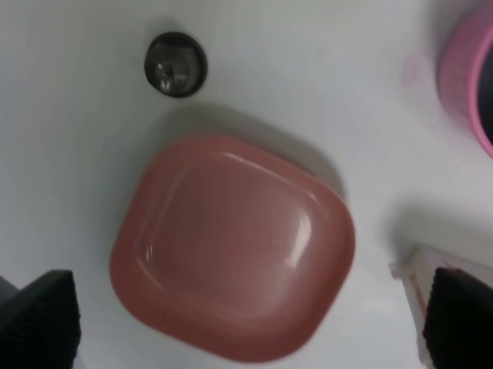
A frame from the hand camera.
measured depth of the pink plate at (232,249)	294 millimetres
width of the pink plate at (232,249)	135 millimetres
